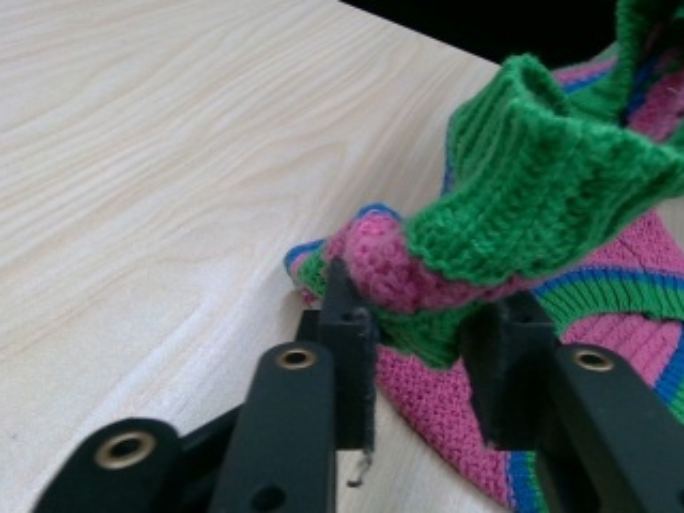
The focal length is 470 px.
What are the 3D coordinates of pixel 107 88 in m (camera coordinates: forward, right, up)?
(0.245, -0.119, 0.086)

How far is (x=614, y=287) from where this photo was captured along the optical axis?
19.9 centimetres

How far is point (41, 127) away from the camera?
0.700ft

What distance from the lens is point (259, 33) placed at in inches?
13.13

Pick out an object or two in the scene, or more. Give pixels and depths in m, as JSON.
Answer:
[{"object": "knitted hat", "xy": [563, 180], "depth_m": 0.060}]

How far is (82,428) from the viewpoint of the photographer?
129 millimetres

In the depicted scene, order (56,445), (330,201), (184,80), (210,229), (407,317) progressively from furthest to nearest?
(184,80) → (330,201) → (210,229) → (56,445) → (407,317)

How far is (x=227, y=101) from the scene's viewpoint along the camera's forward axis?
25.9 centimetres

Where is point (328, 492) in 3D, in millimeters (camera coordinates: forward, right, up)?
(49, -1, -25)

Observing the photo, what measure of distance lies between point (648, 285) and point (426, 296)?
176 mm

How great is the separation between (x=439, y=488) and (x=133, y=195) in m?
0.158

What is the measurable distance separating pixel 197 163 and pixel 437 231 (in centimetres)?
17.0

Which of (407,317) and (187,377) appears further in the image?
(187,377)

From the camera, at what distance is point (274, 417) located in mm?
60

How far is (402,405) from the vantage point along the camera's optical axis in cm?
14.7

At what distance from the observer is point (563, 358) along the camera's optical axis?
69mm

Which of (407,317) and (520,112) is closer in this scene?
(520,112)

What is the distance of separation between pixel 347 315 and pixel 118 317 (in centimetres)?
10.5
